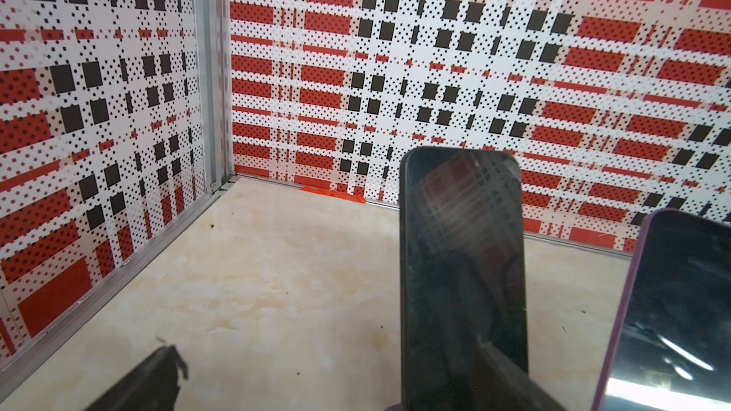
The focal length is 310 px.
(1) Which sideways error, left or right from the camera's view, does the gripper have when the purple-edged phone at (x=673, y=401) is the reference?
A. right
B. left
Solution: B
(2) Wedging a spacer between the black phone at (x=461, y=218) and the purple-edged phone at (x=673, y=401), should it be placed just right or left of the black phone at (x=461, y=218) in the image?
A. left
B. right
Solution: B
